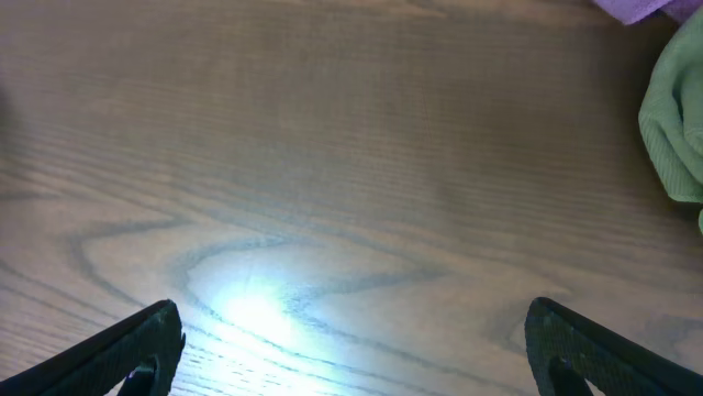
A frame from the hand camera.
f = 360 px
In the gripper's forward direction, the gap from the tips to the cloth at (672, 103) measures fourteen centimetres.
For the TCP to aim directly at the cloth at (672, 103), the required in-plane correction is nineteen centimetres to the right and three centimetres up.
